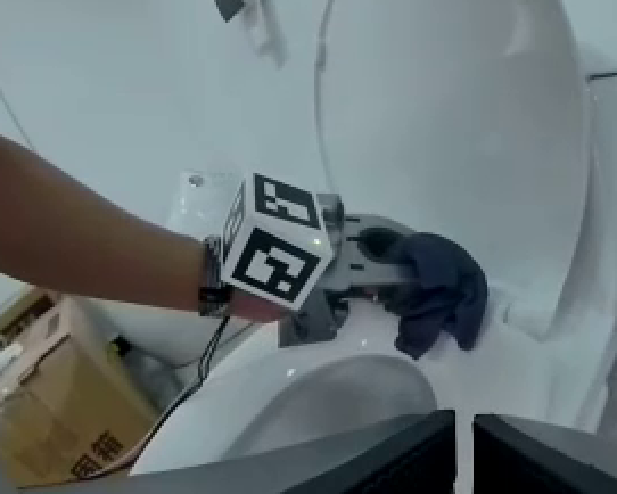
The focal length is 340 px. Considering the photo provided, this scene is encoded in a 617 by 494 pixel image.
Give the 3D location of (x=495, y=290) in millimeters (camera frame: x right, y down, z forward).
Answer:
(176, 44, 298)

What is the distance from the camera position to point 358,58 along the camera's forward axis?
1.248 ft

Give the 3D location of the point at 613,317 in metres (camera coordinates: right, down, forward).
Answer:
(0.271, 0.070, 0.227)

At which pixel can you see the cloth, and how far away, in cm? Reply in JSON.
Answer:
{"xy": [433, 290], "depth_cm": 28.2}

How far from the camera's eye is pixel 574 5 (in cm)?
34.1

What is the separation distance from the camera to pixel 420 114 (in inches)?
13.18

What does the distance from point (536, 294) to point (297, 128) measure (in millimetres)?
942

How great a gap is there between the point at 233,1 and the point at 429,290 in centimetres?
94.7

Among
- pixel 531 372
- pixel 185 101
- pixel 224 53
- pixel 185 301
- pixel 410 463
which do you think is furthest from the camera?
pixel 185 101

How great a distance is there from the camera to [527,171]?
251 millimetres

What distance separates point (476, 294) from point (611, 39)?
0.451 meters

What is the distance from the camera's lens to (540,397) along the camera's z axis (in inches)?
7.52

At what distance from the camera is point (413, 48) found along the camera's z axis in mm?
314

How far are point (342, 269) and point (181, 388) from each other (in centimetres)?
115.9

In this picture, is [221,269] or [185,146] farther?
[185,146]

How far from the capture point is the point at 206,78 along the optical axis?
4.556ft

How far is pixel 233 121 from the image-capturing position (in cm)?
137.6

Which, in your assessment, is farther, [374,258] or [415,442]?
[374,258]
